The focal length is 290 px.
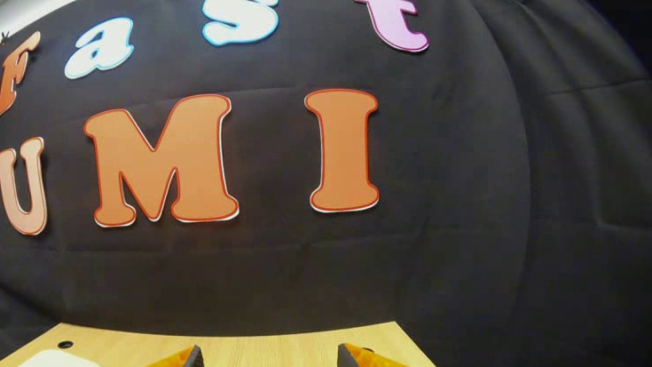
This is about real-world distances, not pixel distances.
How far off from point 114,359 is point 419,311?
2.700 ft

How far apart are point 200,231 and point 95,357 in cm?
50.1

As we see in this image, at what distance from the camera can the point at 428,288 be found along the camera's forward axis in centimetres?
68.5

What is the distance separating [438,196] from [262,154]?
16.88 inches

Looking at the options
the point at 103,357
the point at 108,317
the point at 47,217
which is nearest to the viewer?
the point at 103,357

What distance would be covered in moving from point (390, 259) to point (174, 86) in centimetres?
67.0

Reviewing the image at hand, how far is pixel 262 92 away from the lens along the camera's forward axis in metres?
0.569

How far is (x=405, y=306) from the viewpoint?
0.678m

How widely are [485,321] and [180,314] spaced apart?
0.804m

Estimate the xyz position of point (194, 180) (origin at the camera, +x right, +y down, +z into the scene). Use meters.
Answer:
(-0.271, -0.012, 0.552)

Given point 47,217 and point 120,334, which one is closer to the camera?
point 47,217

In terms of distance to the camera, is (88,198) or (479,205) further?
(479,205)

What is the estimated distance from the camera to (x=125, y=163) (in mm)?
517

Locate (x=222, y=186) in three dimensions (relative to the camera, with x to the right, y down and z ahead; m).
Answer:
(-0.213, 0.003, 0.564)

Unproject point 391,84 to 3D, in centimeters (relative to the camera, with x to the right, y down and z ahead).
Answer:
(16.2, -26.1, 62.3)

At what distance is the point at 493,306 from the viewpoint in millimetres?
583

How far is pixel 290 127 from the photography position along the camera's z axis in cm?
58.5

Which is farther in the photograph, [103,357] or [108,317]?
[108,317]

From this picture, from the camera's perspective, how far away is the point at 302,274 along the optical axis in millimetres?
618

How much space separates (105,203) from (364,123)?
2.048 feet

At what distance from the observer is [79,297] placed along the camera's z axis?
0.512 metres

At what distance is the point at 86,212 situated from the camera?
50.6 centimetres

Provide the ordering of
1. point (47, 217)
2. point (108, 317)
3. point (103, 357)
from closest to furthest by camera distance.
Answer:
1. point (103, 357)
2. point (47, 217)
3. point (108, 317)
